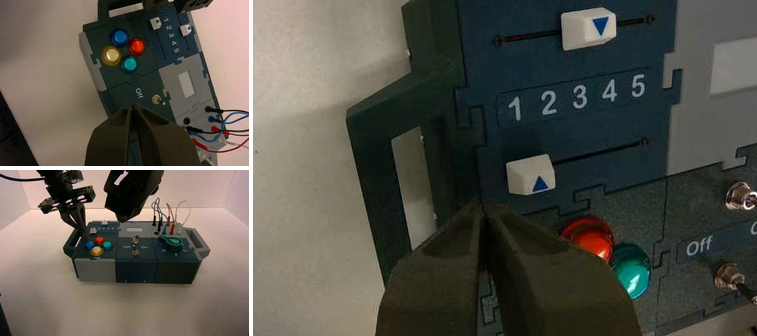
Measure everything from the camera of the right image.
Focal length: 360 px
Measure the top slider seen at (589, 29) for me, longest side. No need to be exact.
Answer:
around 2 centimeters
How far is the top slider seen at (589, 29) from where the picture was taken? No need to be exact.
Answer:
around 13 centimeters
I'm about to grab the bottom slider seen at (530, 174). How wide is it? No need to be exact.
Answer:
around 2 centimeters
camera to the green button seen at (631, 270) distance pls
No need to be exact.
Answer:
around 18 centimeters
